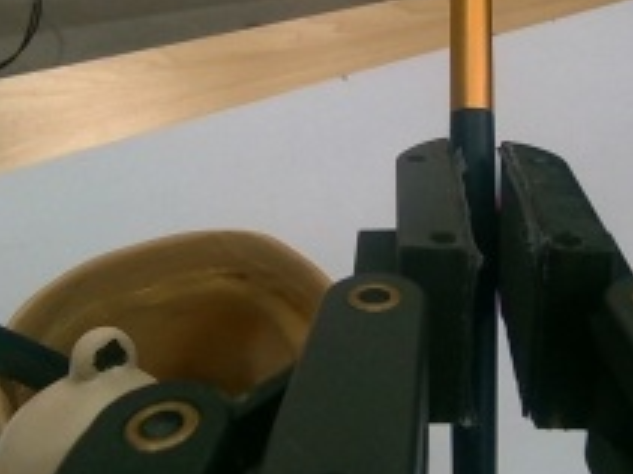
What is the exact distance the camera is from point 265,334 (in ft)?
0.62

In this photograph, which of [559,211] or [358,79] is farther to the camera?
[358,79]

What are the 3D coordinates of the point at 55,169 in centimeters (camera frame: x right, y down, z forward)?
(-11.1, -3.0, 29.8)

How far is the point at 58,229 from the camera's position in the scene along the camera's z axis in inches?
10.81

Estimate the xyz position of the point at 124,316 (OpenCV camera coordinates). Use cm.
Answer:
(-4.7, 2.0, 17.4)

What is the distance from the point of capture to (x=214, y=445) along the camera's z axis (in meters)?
0.06

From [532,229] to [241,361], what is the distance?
0.13 m

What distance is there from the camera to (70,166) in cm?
30.1

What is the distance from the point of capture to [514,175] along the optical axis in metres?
0.09

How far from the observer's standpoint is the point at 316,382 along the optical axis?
6.3 centimetres

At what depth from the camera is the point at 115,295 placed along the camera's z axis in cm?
16.9

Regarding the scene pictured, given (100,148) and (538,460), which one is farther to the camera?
(100,148)

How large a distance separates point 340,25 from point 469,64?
36.6 centimetres

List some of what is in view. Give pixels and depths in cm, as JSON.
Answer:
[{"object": "tan cup", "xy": [211, 289], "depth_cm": 18.3}, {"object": "brush", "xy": [469, 13], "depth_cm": 12.1}]

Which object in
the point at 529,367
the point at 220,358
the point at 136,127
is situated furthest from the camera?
the point at 136,127

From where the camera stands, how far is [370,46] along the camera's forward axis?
0.45 m

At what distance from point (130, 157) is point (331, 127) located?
9.9 cm

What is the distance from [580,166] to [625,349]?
0.989 feet
